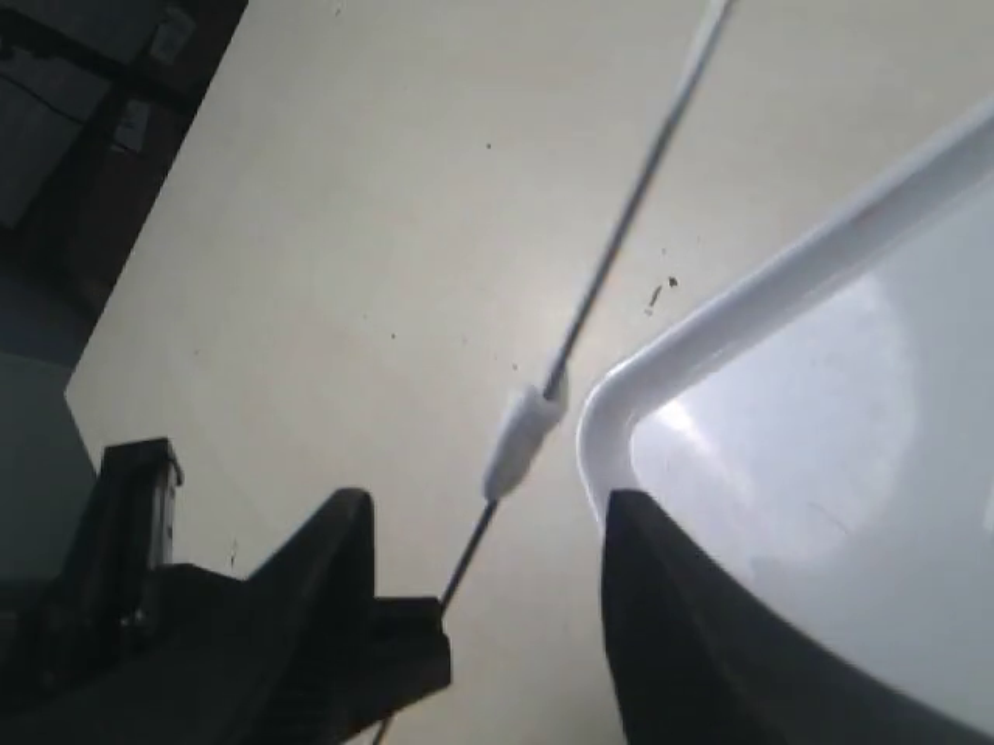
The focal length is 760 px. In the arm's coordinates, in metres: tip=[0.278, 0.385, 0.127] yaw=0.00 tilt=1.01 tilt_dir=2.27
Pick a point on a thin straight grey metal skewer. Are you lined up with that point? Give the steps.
Thin straight grey metal skewer: pixel (705, 38)
Spot straight below the gripper: (838, 582)
Gap right in the image ≈ -0.026 m
Gap up in the image ≈ 0.204 m
Image right, in the arm's axes = (cos(yaw), sin(yaw)) = (cos(0.00), sin(0.00)) = (1.000, 0.000)
Image up, in the arm's axes = (-sin(yaw), cos(yaw)) = (0.000, 1.000)
Move = gap right × image right + gap up × image up = -0.026 × (1.000, 0.000) + 0.204 × (0.000, 1.000) = (-0.026, 0.204) m
Goal = tip + move = (0.278, 0.385) + (-0.026, 0.204) = (0.252, 0.589) m
Distance to move = √((-0.026)² + 0.204²) = 0.206 m
Lined up (within 0.02 m)? 0.206 ≥ 0.02, so no
